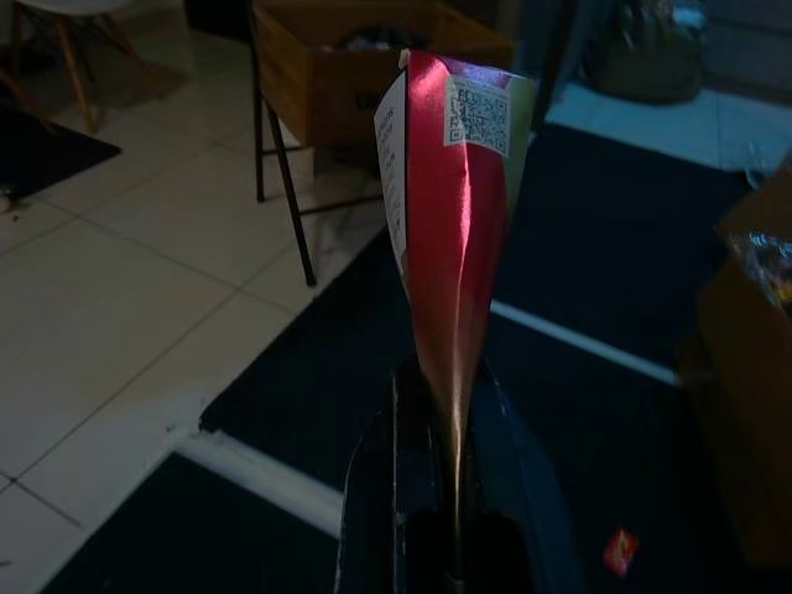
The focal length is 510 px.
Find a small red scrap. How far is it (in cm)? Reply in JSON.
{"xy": [619, 550], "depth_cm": 80.8}
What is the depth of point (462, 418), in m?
0.076
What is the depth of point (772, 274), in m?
0.828
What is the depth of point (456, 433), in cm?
7.5
